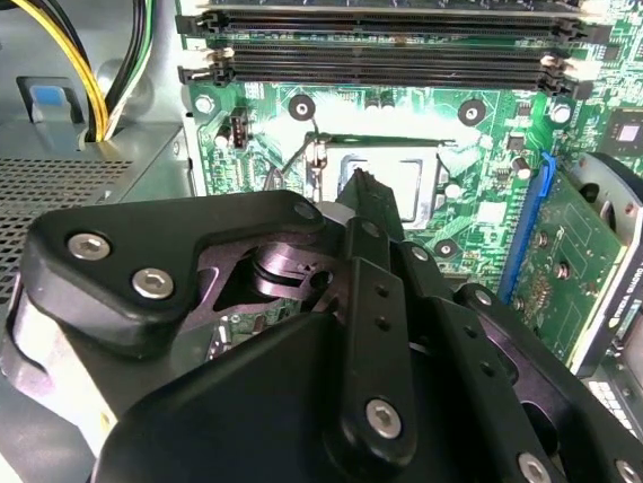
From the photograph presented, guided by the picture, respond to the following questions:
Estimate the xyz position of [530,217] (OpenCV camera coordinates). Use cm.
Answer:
(10.1, -1.2, 21.1)

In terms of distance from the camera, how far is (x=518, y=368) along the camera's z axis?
107 millimetres

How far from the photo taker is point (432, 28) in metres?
0.169

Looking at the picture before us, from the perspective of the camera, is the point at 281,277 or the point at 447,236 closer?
the point at 281,277

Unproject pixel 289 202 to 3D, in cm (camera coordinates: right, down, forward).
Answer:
(-0.8, -1.0, 11.6)

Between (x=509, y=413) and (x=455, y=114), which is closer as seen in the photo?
(x=509, y=413)

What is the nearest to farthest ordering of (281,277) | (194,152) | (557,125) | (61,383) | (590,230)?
1. (61,383)
2. (281,277)
3. (590,230)
4. (557,125)
5. (194,152)

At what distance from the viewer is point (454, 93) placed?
0.621ft

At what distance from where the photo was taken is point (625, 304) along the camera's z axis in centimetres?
16.3

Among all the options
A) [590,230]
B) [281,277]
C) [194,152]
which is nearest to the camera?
[281,277]

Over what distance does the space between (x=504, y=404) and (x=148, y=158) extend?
0.529 feet

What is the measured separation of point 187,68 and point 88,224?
4.55 inches

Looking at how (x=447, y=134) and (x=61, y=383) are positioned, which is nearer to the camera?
(x=61, y=383)

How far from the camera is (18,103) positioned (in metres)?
0.213

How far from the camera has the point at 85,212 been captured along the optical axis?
0.079 meters

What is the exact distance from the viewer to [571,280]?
0.178 metres

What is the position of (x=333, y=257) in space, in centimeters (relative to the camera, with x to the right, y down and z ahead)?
(0.3, 0.4, 11.6)

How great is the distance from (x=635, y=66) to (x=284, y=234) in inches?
6.74

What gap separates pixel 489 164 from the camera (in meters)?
0.208

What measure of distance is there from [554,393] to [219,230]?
0.267 ft

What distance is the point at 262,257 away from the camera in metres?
0.113

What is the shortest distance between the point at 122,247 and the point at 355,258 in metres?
0.049
